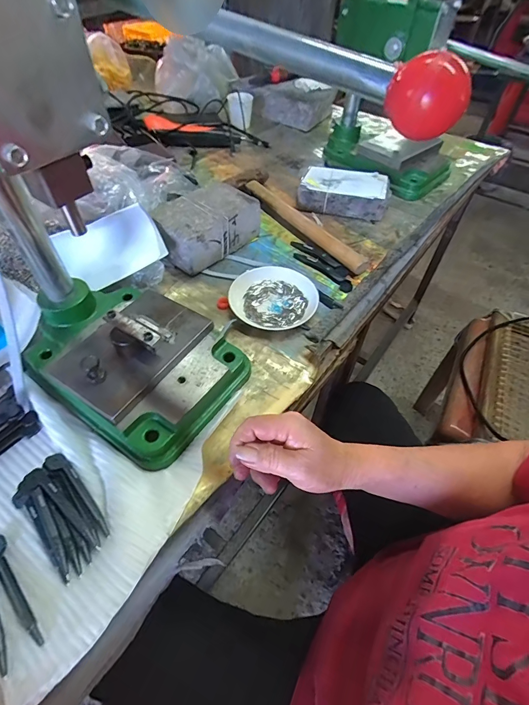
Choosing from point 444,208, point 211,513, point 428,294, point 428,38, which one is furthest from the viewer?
point 428,294

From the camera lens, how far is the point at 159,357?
0.375 m

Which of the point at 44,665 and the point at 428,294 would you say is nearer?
the point at 44,665

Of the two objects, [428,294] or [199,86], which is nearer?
[199,86]

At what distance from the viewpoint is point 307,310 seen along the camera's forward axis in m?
0.479

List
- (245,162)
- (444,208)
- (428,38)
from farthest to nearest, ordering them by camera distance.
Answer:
1. (245,162)
2. (444,208)
3. (428,38)

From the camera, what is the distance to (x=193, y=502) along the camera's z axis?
1.066ft

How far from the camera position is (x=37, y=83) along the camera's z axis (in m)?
0.193

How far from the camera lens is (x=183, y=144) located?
73.9 cm

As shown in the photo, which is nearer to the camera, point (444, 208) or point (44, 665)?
point (44, 665)

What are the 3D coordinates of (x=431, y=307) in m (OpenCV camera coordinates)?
(0.563, -0.152, 1.207)

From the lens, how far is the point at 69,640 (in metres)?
0.258

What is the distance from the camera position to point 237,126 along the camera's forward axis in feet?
2.661

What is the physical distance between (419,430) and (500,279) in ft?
2.248

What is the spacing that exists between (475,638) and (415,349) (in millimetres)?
993

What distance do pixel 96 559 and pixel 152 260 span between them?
13.50 inches

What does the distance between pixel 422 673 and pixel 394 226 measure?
582 mm

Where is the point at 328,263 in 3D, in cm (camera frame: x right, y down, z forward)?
(9.7, -13.5, 54.2)

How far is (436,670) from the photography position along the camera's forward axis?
21.0 cm

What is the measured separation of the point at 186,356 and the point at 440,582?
0.968 ft

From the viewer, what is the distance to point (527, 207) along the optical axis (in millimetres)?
1443

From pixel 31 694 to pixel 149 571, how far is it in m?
0.099

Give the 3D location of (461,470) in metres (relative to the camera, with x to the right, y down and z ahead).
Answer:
(0.179, 0.107, 0.325)
